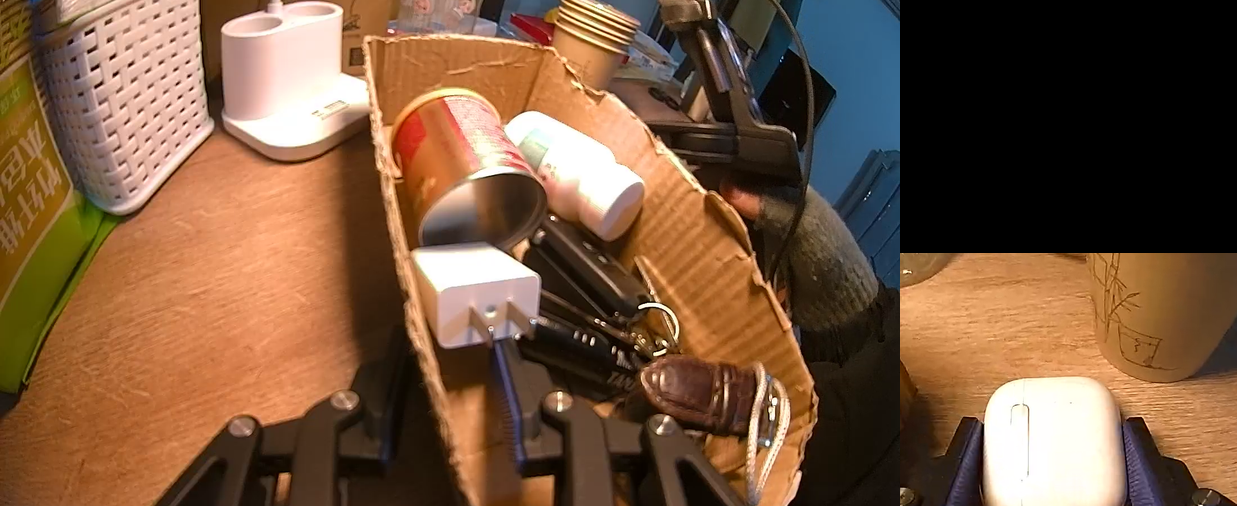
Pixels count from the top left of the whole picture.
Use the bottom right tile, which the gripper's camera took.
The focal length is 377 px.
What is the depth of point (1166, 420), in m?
0.131
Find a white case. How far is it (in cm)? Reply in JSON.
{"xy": [1055, 453], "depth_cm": 10.3}
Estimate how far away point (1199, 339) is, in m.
0.118
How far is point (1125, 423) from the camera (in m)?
0.115
